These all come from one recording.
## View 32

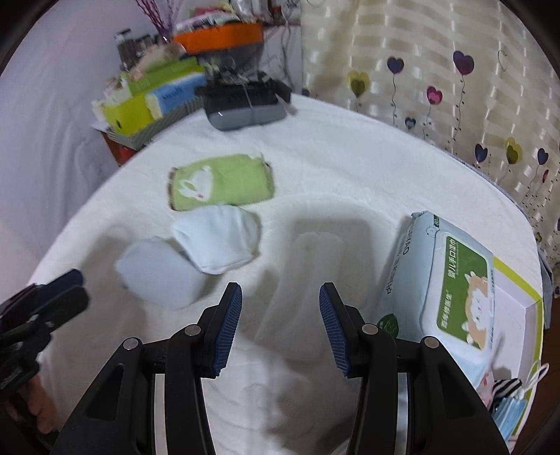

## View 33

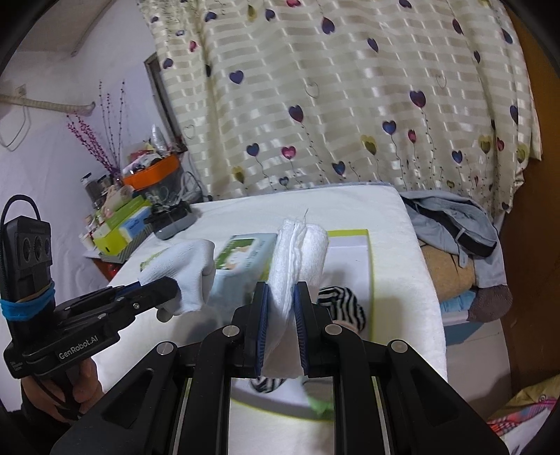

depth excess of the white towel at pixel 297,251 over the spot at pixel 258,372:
6 centimeters
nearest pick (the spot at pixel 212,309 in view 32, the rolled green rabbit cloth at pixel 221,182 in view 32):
the spot at pixel 212,309 in view 32
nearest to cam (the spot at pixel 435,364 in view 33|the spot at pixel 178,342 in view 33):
the spot at pixel 435,364 in view 33
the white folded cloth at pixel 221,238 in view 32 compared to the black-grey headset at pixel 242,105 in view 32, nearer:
the white folded cloth
